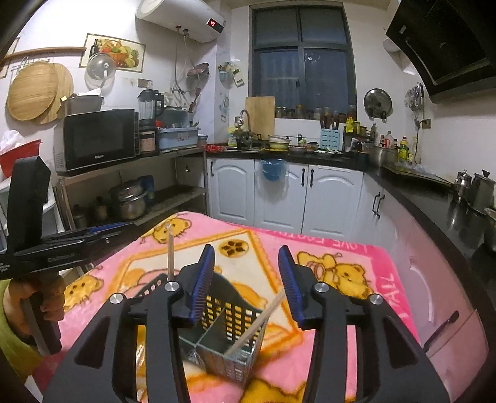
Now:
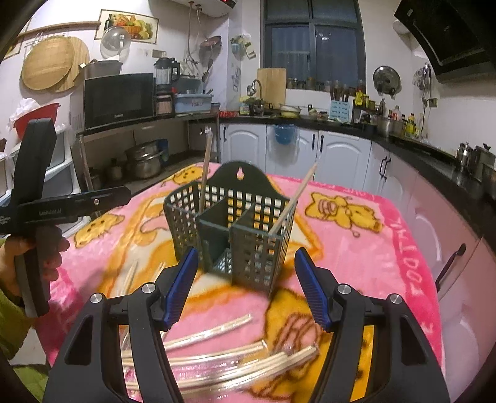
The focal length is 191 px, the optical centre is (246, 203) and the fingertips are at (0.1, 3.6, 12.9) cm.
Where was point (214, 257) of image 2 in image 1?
[187, 346]
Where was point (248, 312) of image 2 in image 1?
[223, 400]
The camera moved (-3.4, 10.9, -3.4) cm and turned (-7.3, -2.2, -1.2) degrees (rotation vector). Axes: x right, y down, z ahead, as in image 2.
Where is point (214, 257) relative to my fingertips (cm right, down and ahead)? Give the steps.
In image 1: (187, 346)
Lens distortion: too large to triangulate
Depth ≈ 27.3 cm
Right of the camera ≈ -4.8 cm
Down from the camera ≈ 8.0 cm
From the fingertips = (right, down, depth) − fingertips = (-4.8, 8.0, 27.3) − (0.1, 3.6, 12.9) = (-4.9, 4.4, 14.4) cm
Would the fingertips close on that exact spot? no
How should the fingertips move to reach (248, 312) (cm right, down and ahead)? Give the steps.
In image 1: (223, 400)
Lens distortion: too large to triangulate
Depth ≈ 22.3 cm
Right of the camera ≈ 0.3 cm
Down from the camera ≈ 14.4 cm
From the fingertips = (right, down, depth) − fingertips = (0.3, 14.4, 22.3) − (0.1, 3.6, 12.9) = (0.2, 10.8, 9.4) cm
Would the fingertips close on that exact spot? no
